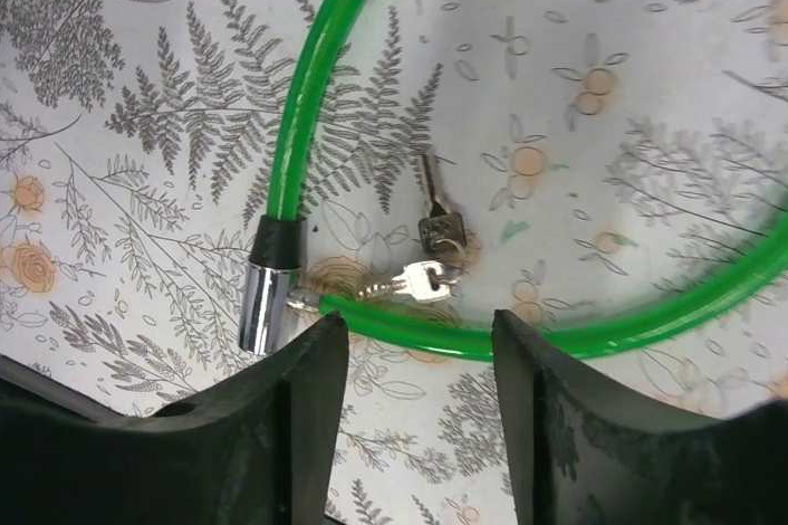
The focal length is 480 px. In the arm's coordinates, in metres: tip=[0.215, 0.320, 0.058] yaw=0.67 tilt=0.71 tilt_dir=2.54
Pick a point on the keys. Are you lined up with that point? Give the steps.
Keys: at (441, 230)
Spot straight below the gripper: (453, 280)
Gap right in the picture ≈ -0.005 m
Gap up in the picture ≈ 0.022 m
Picture right, in the arm's axes = (cos(yaw), sin(yaw)) = (cos(0.67), sin(0.67)) = (0.784, 0.621)
Picture up, in the arm's axes = (-sin(yaw), cos(yaw)) = (-0.621, 0.784)
Move = gap right × picture right + gap up × picture up = -0.005 × (0.784, 0.621) + 0.022 × (-0.621, 0.784) = (-0.018, 0.014) m
Goal = tip + move = (0.215, 0.320) + (-0.018, 0.014) = (0.197, 0.334) m
Distance to move = √((-0.018)² + 0.014²) = 0.023 m
Lined up (within 0.02 m)? 0.023 ≥ 0.02, so no
